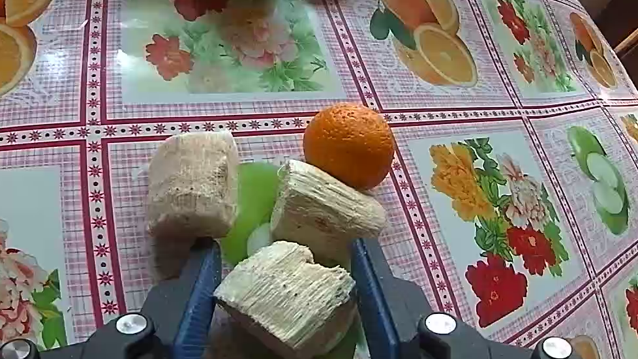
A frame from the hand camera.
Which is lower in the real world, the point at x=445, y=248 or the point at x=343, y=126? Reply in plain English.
Of the point at x=445, y=248 and the point at x=343, y=126, the point at x=445, y=248 is lower.
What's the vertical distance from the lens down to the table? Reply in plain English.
The camera is 13.0 cm above the table.
